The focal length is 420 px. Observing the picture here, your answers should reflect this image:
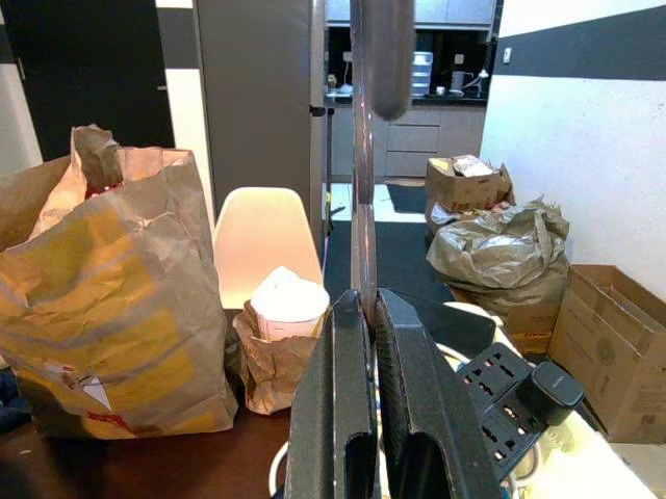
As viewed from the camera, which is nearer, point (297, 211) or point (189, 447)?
point (189, 447)

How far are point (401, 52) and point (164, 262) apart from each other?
13.72 inches

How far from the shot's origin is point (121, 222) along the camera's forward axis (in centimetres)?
34.4

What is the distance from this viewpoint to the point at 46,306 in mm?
305

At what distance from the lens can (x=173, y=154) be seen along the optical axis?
1.463 ft

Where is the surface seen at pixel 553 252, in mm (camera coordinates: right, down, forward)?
(860, 20, 1621)

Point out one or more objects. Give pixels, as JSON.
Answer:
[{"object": "thin metal rod", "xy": [363, 251]}]

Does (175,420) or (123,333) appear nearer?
(123,333)

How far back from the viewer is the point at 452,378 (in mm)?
76

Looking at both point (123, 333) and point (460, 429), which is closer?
point (460, 429)

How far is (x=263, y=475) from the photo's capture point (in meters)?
0.412

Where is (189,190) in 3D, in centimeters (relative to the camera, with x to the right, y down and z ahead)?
(-14.6, -5.8, 43.5)

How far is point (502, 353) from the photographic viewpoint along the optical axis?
1.511 ft

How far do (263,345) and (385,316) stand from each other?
372mm

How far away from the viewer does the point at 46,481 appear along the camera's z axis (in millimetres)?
403

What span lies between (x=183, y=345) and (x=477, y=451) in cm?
36.8

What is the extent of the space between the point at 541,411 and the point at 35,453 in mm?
504

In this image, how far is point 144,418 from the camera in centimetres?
40.1
